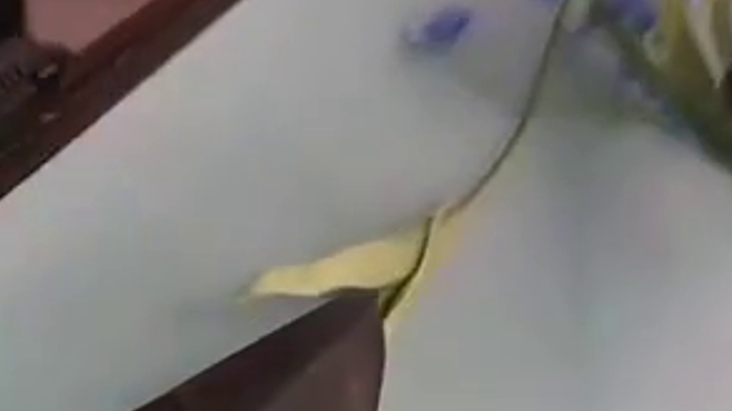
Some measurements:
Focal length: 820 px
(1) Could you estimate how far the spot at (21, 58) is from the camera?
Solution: 260 mm
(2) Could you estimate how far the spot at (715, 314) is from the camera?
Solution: 341 mm
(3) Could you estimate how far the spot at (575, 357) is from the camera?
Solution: 300 mm
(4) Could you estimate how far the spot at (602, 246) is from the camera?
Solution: 334 mm
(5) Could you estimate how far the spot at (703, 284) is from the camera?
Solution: 348 mm
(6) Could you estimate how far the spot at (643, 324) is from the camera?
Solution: 321 mm
